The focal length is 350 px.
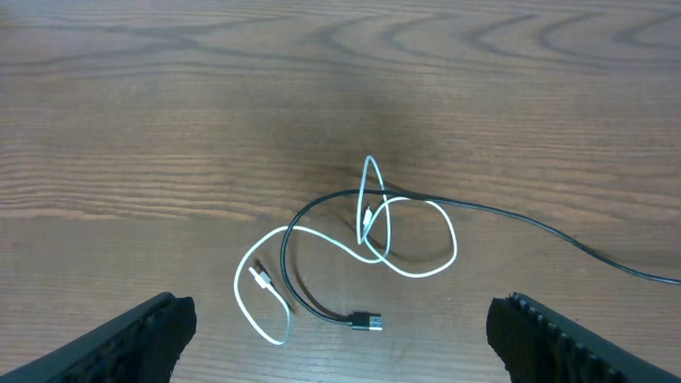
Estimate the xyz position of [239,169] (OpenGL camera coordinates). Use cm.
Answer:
(-12.1, 2.6, -40.8)

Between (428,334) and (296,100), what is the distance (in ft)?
1.013

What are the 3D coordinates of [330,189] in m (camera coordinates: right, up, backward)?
(-0.014, 0.002, -0.396)

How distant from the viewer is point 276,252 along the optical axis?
37.6 cm

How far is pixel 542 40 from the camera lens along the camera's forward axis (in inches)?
17.73

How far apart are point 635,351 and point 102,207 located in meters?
0.586

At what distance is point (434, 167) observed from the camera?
400mm

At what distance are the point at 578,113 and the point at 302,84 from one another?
341mm

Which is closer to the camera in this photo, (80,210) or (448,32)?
(80,210)

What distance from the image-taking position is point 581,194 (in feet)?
1.260

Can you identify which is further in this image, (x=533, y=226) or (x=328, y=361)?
(x=533, y=226)

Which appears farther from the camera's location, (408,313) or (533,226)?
(533,226)

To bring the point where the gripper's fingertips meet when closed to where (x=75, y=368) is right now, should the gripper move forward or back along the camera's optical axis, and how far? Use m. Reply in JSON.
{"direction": "back", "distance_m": 0.036}

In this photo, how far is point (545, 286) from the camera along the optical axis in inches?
13.99

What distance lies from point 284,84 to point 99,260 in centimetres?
29.6

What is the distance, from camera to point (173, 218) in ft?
1.287

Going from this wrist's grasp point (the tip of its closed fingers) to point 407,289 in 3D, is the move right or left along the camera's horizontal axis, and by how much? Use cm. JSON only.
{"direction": "right", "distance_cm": 6.8}

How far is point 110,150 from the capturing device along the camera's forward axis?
0.422 m

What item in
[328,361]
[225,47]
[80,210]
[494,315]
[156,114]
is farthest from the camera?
[225,47]

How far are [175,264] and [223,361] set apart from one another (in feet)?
0.379

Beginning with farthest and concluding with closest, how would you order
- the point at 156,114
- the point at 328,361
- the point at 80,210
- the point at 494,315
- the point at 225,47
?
the point at 225,47 > the point at 156,114 > the point at 80,210 > the point at 328,361 > the point at 494,315

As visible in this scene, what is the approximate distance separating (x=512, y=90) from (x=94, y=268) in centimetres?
53.2

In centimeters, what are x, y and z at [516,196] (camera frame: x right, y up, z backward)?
(19.5, -0.5, -38.6)

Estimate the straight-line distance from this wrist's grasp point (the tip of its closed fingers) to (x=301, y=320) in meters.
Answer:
0.280

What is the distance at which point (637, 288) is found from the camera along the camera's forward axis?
351 millimetres

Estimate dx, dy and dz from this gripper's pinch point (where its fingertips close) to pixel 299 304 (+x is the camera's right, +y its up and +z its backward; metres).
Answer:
(-0.044, -0.084, -0.264)

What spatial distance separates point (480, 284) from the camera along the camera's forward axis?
0.358 m
